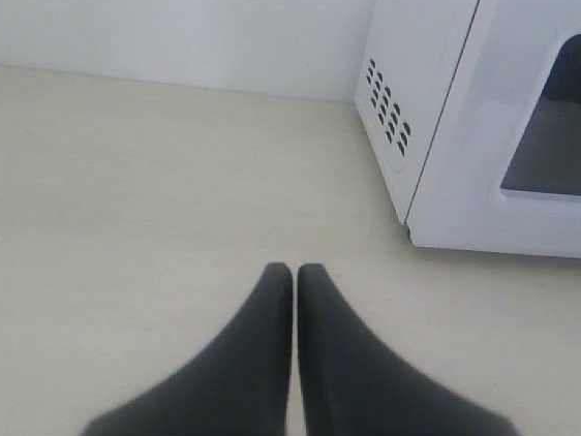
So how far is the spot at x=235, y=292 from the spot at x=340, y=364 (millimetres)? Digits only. 312
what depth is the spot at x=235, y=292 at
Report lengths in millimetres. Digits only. 379
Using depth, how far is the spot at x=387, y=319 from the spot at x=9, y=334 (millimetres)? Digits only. 250
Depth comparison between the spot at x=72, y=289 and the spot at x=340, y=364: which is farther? spot at x=72, y=289
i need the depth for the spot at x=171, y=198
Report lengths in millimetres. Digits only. 465
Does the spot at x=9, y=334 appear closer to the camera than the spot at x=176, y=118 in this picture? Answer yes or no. Yes
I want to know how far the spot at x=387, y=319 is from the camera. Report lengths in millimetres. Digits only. 375
